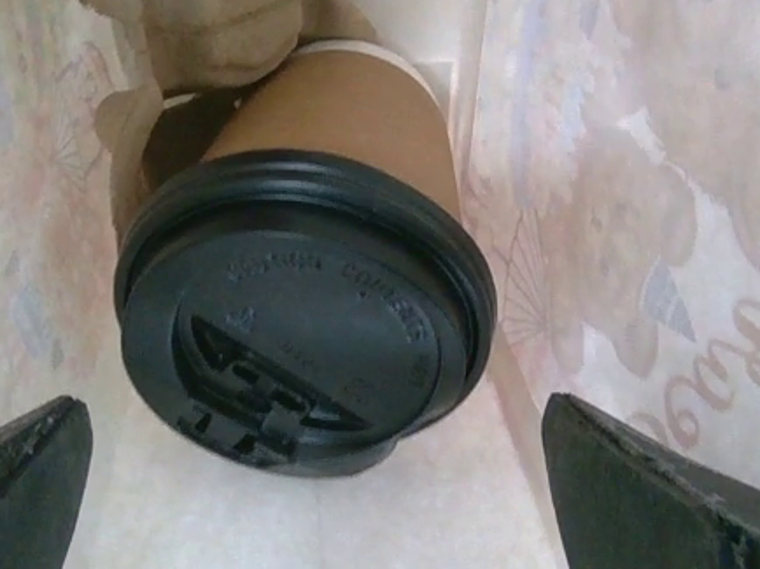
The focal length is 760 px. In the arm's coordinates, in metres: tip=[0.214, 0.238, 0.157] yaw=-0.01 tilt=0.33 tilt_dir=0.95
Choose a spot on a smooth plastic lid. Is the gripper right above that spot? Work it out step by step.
Smooth plastic lid: pixel (307, 289)
Spot straight below the gripper: (298, 345)
Offset right in the picture ≈ 0.003 m
Offset up in the picture ≈ 0.014 m
Picture right, in the arm's axes = (cos(yaw), sin(yaw)) = (cos(-0.01), sin(-0.01)) = (1.000, -0.010)
Picture up, in the arm's axes = (-sin(yaw), cos(yaw)) = (0.010, 1.000)
Move = offset right * picture right + offset up * picture up = 0.003 * (1.000, -0.010) + 0.014 * (0.010, 1.000) = (0.003, 0.014) m
Target = tip + move = (0.214, 0.238) + (0.003, 0.014) = (0.217, 0.252) m
Length of the move = sqrt(0.003^2 + 0.014^2) = 0.014 m
Lined up (within 0.02 m)? 0.014 < 0.02, so yes
